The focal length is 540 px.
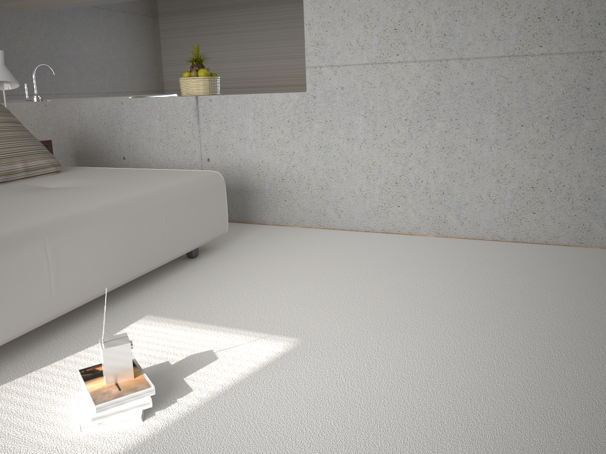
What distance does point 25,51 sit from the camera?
21.5ft

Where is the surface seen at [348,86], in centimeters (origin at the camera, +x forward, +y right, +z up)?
(369, 32, 98)

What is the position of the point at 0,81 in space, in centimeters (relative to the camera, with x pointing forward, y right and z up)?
(404, -231, 111)

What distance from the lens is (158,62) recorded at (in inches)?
350

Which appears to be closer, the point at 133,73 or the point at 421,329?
the point at 421,329

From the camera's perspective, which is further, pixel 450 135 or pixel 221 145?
pixel 221 145

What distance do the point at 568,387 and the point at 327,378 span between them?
0.82m

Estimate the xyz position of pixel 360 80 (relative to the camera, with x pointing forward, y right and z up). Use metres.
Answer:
(3.65, 0.40, 1.02)

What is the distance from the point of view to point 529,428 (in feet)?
5.47

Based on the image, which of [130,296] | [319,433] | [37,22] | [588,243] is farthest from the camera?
[37,22]

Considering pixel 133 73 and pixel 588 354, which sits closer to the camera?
pixel 588 354

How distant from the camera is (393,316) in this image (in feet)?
8.14

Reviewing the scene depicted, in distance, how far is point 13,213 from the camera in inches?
97.8

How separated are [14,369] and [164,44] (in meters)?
7.75

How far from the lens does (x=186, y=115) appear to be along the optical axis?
4263 mm

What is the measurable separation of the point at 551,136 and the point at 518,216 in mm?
548

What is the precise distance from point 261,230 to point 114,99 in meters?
1.77

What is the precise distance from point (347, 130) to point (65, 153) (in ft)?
8.86

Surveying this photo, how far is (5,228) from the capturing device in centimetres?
219

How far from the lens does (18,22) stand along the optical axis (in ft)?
21.1

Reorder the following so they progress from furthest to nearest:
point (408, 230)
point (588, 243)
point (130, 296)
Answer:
point (408, 230), point (588, 243), point (130, 296)

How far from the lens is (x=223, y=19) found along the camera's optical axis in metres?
8.34

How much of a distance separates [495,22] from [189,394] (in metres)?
2.76
